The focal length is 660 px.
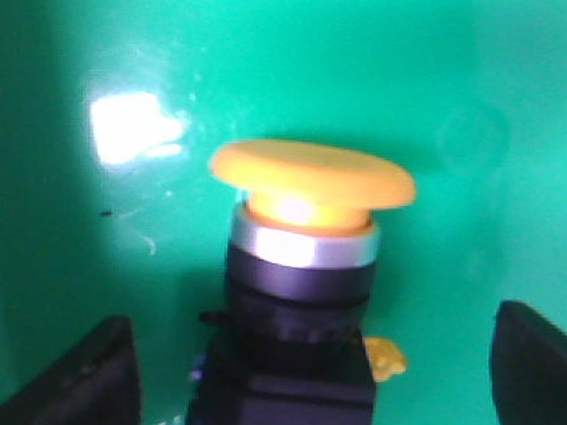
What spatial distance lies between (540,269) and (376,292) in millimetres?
38

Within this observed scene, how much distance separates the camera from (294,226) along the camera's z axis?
11.5 cm

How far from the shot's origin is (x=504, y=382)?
11.0 centimetres

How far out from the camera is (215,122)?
136mm

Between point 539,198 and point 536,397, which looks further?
point 539,198

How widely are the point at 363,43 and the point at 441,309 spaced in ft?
0.203

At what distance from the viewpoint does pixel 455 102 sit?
5.54 inches

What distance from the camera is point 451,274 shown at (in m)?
0.148

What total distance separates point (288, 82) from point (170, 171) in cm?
3.1

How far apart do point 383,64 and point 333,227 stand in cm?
4.3

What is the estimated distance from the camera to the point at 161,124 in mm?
135

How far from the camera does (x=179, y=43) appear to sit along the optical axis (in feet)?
0.436

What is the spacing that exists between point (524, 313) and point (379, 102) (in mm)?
54

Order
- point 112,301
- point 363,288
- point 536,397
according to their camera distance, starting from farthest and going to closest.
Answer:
point 112,301 > point 363,288 > point 536,397

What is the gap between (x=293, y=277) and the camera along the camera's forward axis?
11.5 cm

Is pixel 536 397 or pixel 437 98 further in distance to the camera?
pixel 437 98

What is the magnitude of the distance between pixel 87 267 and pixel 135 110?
3.4cm

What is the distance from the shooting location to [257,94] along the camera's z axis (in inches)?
5.36

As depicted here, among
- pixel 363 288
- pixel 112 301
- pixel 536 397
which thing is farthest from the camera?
pixel 112 301

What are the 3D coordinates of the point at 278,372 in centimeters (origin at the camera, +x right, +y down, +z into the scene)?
(-0.1, 2.9, 12.0)

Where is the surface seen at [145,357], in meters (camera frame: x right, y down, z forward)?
(-0.029, 0.030, 0.142)

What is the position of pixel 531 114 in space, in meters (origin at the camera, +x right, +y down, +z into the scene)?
(0.054, -0.022, 0.142)

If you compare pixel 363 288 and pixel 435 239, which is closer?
pixel 363 288
